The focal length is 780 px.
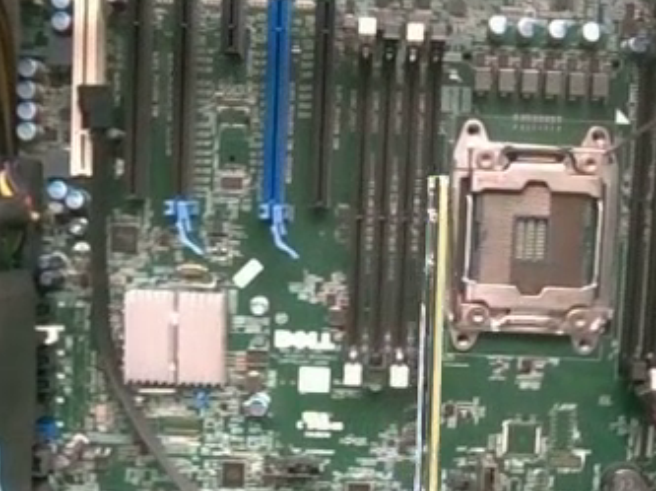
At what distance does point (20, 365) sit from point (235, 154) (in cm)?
12.7

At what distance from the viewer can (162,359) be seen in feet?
1.143

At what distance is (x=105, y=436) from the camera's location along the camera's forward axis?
363 mm

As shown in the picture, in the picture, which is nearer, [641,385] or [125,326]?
[641,385]

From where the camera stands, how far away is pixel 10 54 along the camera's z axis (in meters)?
0.344

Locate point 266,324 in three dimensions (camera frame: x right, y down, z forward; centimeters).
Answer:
(-2.7, 3.6, 35.6)

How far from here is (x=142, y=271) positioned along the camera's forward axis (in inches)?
14.08

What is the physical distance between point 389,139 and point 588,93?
0.092m

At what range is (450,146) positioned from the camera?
1.137ft

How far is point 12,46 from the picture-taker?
0.344 metres

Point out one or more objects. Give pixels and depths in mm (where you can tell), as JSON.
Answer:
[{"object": "silver heatsink", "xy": [176, 332], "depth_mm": 350}, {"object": "motherboard", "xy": [320, 438], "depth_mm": 358}, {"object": "ram", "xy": [432, 379]}]

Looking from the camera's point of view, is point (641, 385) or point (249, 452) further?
point (249, 452)

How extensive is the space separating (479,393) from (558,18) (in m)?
0.173

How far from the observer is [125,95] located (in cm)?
35.2

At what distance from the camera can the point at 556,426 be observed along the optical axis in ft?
1.155

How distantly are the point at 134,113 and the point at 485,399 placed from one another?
20.3cm

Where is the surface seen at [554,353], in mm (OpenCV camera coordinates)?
(105, 50, 350)
